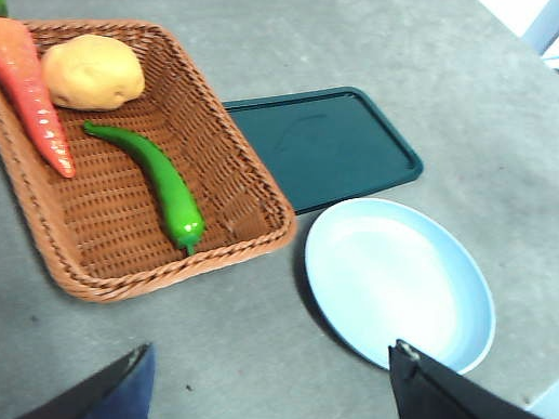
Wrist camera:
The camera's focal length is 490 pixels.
Q: Determine the displacement, expressed in the gripper frame, that brings the fingertips to the potato at (91, 71). (Unit: cm)
A: 15.9 cm to the left, 7.3 cm up, 34.4 cm forward.
Q: Relative to the gripper, where exactly is the carrot at (26, 89): left/right, above/below, ahead/behind, in cm?
A: 20.0 cm to the left, 6.0 cm up, 30.7 cm forward.
Q: how far ahead of the gripper tips is the green pepper at (156, 180) along its axis
(Unit: cm)
A: 30.0 cm.
Q: What is the projected distance from the fingertips to the brown wicker basket at (245, 182) along the approach direction, in cm?
A: 31.8 cm.
Q: left or right of the gripper, the brown wicker basket at (245, 182)?
A: Left.
